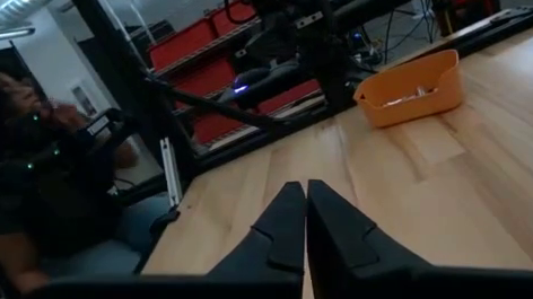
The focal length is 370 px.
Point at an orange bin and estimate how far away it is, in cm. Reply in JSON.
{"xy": [413, 98], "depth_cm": 52.8}
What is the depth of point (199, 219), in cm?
60.7
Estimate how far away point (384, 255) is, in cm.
6.2
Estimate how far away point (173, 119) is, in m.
0.78
